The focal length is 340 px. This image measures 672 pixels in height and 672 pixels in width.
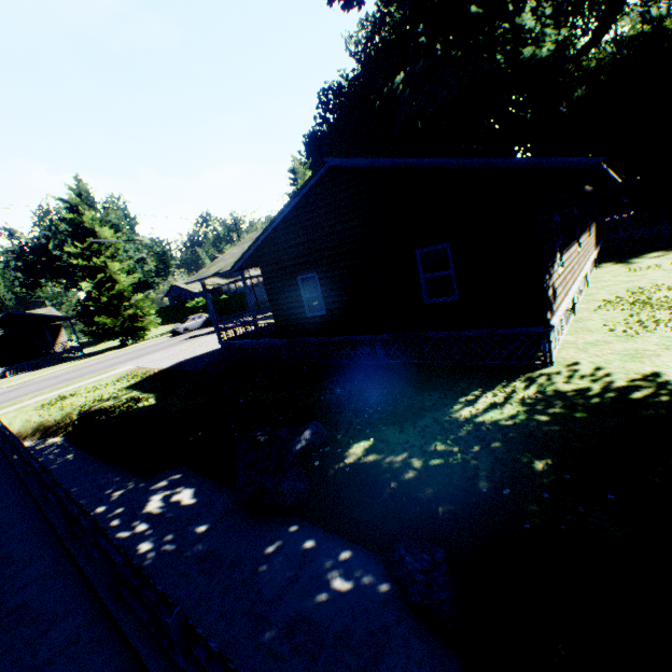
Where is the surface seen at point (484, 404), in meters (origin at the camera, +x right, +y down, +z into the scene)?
(3.29, 1.51, 7.68)

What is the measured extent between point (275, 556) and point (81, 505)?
10.5 ft

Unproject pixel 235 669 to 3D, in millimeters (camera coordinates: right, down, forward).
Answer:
(-685, 2263, 2345)

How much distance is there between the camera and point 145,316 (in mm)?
41296

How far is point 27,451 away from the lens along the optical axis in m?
7.74

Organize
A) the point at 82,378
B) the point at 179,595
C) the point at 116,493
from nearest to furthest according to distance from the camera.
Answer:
the point at 179,595 < the point at 116,493 < the point at 82,378

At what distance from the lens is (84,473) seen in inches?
446

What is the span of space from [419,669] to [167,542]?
5472 millimetres

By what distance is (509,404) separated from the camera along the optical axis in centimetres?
739

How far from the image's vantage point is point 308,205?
11873mm

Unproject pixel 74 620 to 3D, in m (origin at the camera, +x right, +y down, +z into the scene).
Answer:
(-4.39, 4.78, 5.79)

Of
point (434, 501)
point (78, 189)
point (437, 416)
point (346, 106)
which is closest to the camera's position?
point (434, 501)

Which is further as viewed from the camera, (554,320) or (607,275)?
(607,275)

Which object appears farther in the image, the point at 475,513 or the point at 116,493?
the point at 116,493

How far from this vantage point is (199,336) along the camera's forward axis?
105ft

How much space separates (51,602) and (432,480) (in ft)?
23.8

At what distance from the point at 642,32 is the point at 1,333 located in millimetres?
69090

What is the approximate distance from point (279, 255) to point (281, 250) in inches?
10.3

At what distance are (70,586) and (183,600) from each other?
8.98ft

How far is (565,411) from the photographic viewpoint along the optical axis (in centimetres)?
667

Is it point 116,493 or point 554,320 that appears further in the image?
point 116,493

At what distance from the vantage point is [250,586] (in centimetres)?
566

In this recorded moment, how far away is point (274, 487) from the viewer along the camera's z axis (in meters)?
6.93
